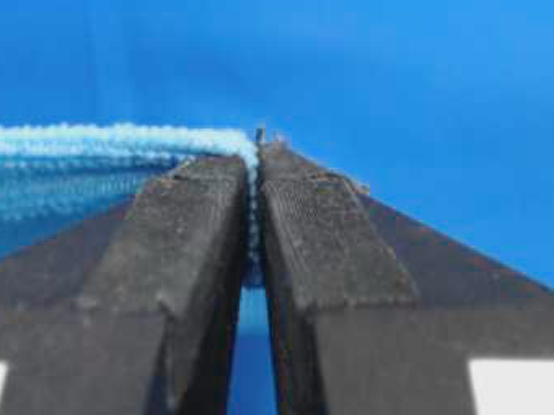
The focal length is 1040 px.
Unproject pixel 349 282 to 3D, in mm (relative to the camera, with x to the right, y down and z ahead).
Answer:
(7, 7, 101)

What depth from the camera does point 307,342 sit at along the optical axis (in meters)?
0.089

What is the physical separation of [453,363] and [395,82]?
0.553 ft

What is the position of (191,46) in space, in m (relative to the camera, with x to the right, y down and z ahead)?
(-0.021, -0.040, 0.254)

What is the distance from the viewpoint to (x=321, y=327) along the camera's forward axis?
90mm

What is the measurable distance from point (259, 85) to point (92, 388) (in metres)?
0.176

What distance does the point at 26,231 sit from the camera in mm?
171

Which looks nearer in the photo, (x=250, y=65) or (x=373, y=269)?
(x=373, y=269)

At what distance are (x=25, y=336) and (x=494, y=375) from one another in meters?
0.039

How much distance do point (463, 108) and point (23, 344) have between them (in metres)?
0.181

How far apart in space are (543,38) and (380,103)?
0.149 ft

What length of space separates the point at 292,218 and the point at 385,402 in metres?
0.043

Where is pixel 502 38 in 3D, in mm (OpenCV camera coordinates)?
(56, -42, 259)

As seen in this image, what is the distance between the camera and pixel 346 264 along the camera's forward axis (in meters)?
0.106

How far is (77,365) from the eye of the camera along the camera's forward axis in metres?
0.085

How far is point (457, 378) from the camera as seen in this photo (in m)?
0.087

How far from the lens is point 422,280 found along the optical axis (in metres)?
0.101

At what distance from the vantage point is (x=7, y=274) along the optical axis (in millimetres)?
99

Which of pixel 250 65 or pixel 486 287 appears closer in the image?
pixel 486 287

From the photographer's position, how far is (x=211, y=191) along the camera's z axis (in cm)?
13.2

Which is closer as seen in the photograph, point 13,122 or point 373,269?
point 373,269
